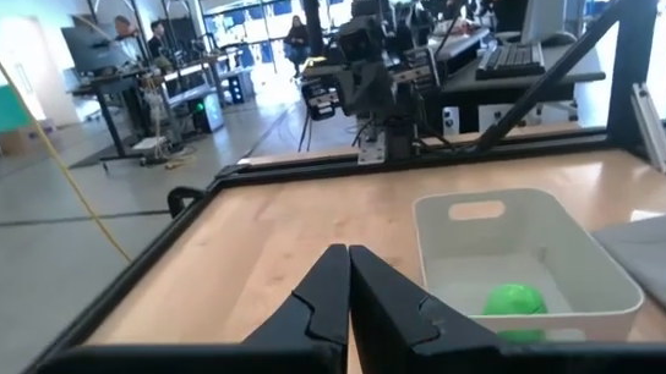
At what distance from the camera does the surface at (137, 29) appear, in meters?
~3.973 m
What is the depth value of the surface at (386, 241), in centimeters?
~52.3 cm
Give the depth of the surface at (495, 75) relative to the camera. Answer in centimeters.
~101.3 cm
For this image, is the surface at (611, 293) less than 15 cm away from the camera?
no
